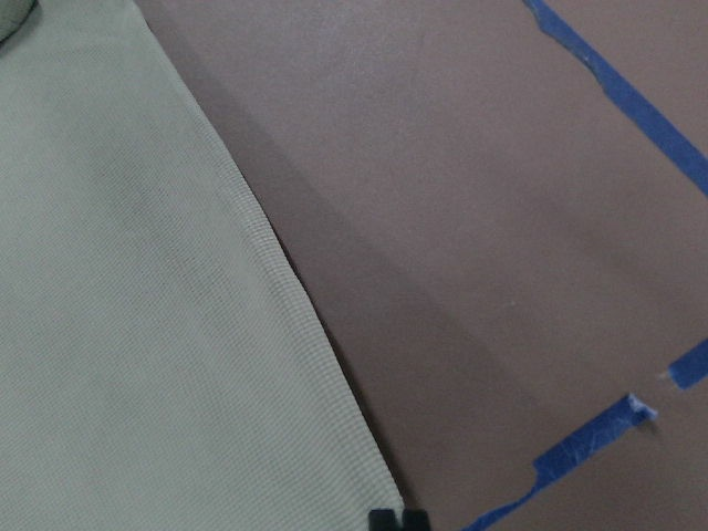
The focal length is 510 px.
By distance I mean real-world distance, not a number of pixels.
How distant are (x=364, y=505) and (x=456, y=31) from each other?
0.203m

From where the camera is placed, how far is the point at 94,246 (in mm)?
255

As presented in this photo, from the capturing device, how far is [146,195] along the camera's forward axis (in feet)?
0.828

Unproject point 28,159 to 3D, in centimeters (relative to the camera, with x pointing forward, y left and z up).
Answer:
(27.6, 17.7, 5.6)

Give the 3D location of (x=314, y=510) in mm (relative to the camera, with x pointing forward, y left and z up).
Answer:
(196, 16, -95)

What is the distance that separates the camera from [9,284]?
0.867 feet

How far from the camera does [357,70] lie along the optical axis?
0.240m

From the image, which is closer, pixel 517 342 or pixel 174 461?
pixel 517 342

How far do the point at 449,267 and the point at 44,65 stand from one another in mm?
251

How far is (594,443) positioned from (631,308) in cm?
5.3

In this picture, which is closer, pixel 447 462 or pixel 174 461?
pixel 447 462

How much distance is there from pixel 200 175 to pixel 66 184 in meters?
0.079

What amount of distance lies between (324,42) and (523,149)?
4.28 inches

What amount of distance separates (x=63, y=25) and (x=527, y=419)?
1.028ft

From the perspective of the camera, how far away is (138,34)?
0.267 meters

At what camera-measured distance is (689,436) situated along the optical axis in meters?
0.183

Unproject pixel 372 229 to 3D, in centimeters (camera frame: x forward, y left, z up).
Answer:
(22.5, -0.7, 1.5)

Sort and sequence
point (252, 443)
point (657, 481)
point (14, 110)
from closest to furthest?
point (657, 481)
point (252, 443)
point (14, 110)

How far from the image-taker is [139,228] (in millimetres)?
250

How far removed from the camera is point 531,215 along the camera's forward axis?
210 millimetres

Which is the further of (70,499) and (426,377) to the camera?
(70,499)

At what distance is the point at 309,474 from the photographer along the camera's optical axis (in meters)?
0.201

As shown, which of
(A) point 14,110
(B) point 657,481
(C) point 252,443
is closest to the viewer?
(B) point 657,481
